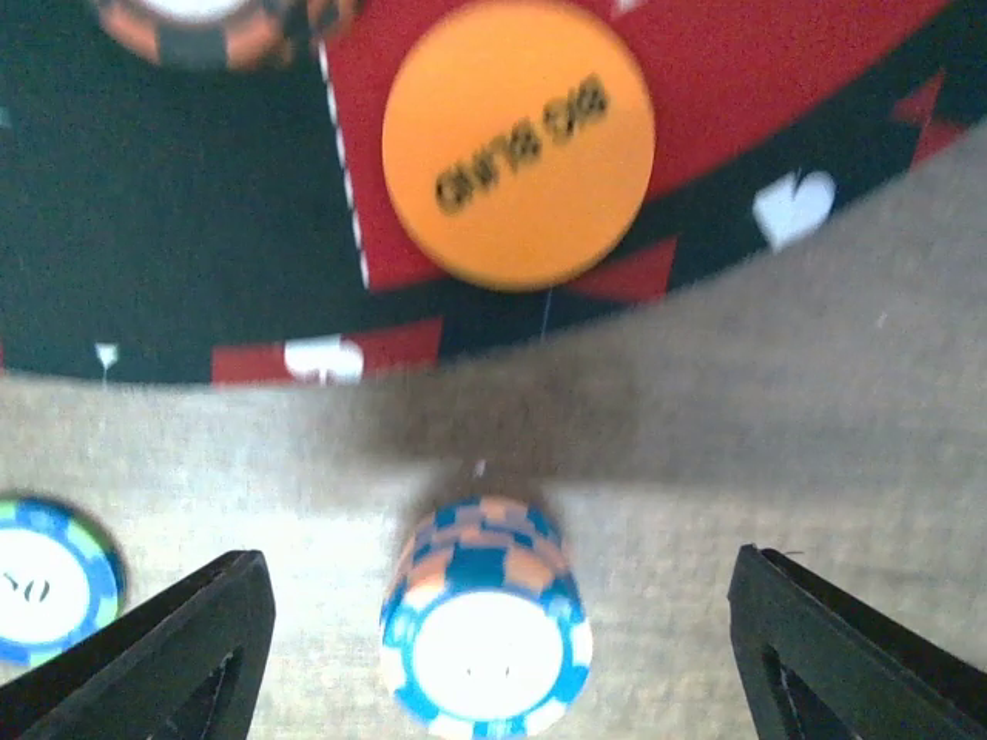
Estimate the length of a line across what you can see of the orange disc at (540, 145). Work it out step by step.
Real size ~ 4.9 cm
Opposite edges: (383, 145), (654, 145)
Apparent size = 654 - 383 = 271 px
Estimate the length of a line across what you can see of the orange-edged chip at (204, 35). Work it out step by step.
Real size ~ 2.7 cm
Opposite edges: (110, 35), (287, 35)
Apparent size = 287 - 110 = 177 px
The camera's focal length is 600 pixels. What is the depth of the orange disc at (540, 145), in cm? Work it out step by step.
Distance = focal length * real size / apparent size = 600 * 4.9 / 271 = 10.8 cm
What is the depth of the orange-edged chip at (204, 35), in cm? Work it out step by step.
Distance = focal length * real size / apparent size = 600 * 2.7 / 177 = 9.2 cm
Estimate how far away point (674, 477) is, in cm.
13.2
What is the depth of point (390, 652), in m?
0.112
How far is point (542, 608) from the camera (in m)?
0.110
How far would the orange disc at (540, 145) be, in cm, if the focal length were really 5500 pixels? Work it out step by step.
Distance = focal length * real size / apparent size = 5500 * 4.9 / 271 = 99.4 cm
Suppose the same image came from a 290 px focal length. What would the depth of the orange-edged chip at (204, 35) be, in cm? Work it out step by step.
Distance = focal length * real size / apparent size = 290 * 2.7 / 177 = 4.4 cm
